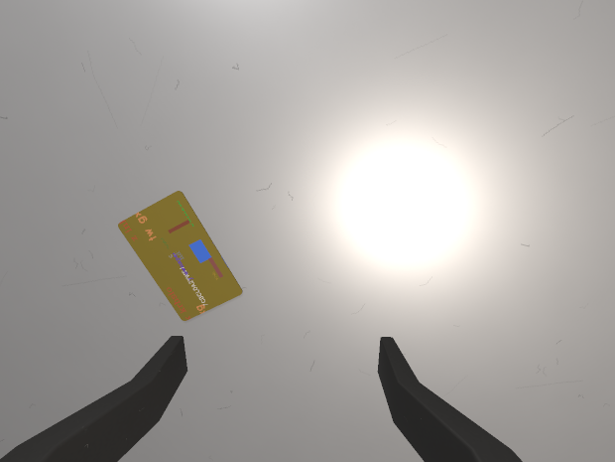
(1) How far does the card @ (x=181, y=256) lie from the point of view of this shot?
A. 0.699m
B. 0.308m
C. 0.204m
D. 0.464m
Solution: C. 0.204m
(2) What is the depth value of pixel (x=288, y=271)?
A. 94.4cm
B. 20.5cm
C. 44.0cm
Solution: B. 20.5cm
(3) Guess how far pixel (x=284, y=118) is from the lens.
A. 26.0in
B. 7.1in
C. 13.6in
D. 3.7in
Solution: B. 7.1in
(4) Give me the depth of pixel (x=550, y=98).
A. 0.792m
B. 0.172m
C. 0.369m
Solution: B. 0.172m
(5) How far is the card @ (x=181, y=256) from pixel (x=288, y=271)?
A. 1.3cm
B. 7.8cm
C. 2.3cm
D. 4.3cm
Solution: B. 7.8cm
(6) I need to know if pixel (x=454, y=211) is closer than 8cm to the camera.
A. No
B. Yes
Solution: A. No
